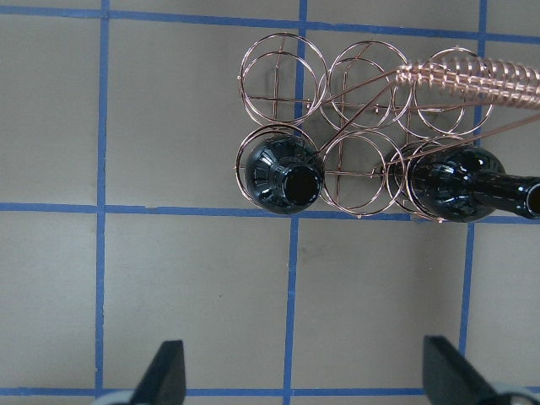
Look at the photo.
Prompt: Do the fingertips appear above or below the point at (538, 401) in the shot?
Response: above

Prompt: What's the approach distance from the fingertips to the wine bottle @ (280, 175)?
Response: 112 millimeters

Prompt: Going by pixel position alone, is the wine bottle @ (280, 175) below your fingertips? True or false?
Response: false

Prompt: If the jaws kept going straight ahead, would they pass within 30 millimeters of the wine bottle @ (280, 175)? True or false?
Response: false

